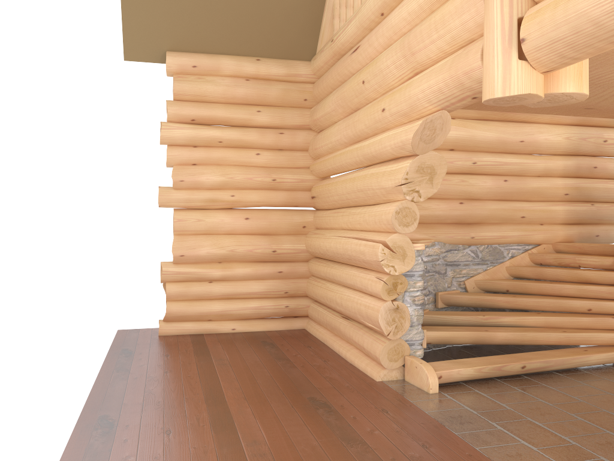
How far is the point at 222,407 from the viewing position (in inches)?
197

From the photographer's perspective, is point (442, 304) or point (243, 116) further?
point (243, 116)

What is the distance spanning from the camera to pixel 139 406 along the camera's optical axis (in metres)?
5.03

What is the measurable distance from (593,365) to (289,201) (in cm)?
488

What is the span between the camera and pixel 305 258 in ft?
28.7

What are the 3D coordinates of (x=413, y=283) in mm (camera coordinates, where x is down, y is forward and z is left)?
(587, 5948, -1190)

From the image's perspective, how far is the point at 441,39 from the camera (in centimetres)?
460

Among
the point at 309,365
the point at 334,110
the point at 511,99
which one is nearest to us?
the point at 511,99

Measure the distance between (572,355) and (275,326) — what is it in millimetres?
4360

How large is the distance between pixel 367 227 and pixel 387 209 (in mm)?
698

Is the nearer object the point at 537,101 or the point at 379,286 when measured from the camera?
the point at 537,101

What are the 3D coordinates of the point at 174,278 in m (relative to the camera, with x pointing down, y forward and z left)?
(0.75, 8.27, 2.07)

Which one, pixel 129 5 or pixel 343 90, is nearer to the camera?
pixel 343 90

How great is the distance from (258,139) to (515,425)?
18.3 feet

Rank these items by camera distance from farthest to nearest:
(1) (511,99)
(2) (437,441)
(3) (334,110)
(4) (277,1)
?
1. (4) (277,1)
2. (3) (334,110)
3. (2) (437,441)
4. (1) (511,99)

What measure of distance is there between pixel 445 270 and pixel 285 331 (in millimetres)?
2773

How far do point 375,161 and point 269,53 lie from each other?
10.9 ft

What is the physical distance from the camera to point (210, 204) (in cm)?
841

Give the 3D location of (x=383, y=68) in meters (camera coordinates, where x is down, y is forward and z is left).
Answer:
(-1.75, 5.74, -0.83)

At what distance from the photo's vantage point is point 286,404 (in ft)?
16.7

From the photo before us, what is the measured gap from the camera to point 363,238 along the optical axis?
633 centimetres

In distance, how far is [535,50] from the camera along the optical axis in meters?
3.44

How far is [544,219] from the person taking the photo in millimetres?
7737
